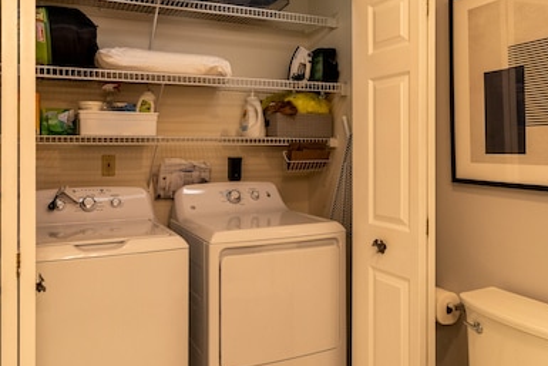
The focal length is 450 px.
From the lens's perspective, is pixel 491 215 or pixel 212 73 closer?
pixel 491 215

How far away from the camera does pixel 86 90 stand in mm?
2398

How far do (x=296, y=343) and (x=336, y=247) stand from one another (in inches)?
19.6

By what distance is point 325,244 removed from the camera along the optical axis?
86.2 inches

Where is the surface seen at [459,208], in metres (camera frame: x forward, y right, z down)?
(2.00, 0.79, 0.11)

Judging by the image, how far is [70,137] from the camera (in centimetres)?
209

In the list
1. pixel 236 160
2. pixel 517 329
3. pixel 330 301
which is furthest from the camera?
pixel 236 160

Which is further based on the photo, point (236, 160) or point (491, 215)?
point (236, 160)

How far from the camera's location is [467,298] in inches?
66.0

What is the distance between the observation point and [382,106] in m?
1.94

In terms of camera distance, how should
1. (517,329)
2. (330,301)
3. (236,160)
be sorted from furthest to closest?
1. (236,160)
2. (330,301)
3. (517,329)

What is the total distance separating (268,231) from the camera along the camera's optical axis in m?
2.03

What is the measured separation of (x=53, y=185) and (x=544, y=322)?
2.25 meters

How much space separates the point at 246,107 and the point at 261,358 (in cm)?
141

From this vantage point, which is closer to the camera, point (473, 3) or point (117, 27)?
point (473, 3)

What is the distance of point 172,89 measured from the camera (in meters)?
2.60

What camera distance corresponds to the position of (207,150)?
2721mm

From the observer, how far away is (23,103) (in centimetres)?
102

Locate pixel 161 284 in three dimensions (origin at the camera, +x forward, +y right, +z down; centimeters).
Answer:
(179, -46, 41)

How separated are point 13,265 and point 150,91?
1595 mm

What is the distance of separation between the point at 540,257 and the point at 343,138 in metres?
1.33

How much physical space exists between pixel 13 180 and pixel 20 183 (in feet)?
0.05

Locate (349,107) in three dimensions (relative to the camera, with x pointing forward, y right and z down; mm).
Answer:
(2741, 445, -453)
